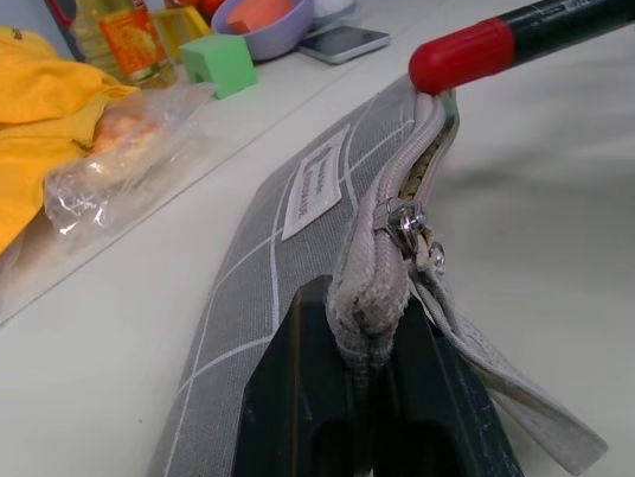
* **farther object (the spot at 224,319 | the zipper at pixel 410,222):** the spot at 224,319
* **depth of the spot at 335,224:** 136 mm
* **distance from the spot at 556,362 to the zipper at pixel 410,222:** 86 mm
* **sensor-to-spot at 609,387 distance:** 127 mm
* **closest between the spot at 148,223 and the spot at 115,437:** the spot at 115,437
